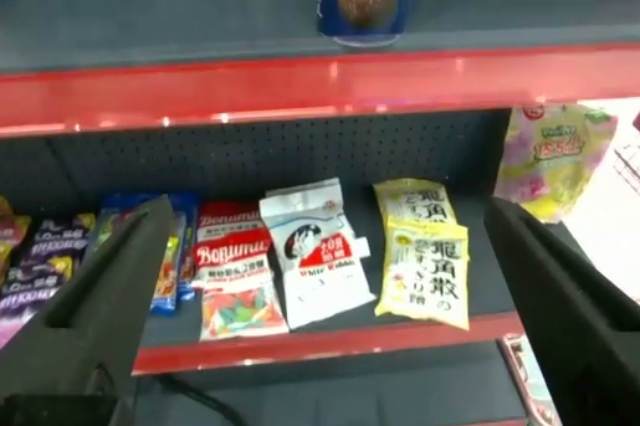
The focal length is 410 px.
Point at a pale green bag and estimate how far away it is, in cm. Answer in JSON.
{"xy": [552, 155], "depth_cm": 66.9}
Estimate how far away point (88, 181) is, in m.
0.721
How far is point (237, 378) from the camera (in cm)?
94.0
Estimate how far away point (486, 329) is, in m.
0.623
